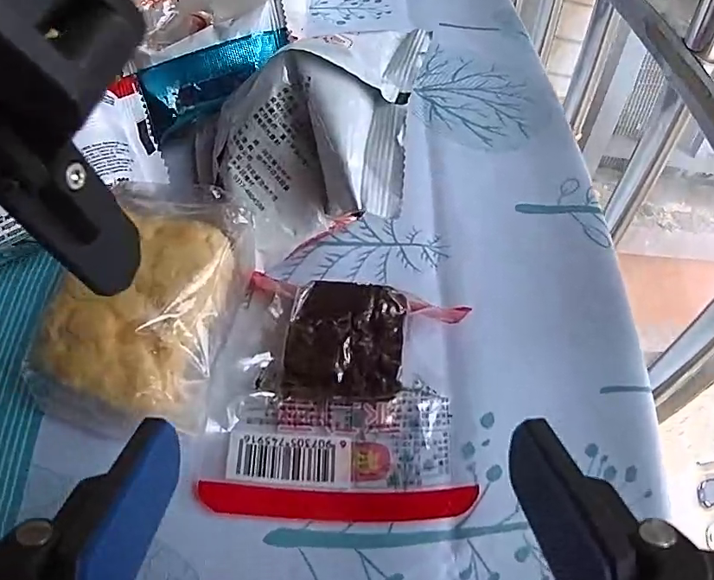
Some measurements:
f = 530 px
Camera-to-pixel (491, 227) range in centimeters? 21.8
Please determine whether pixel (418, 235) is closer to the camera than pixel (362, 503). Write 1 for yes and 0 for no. 0
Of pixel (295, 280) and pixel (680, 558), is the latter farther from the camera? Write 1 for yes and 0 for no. 0
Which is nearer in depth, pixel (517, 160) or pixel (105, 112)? pixel (105, 112)
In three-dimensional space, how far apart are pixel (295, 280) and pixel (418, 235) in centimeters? 5.4
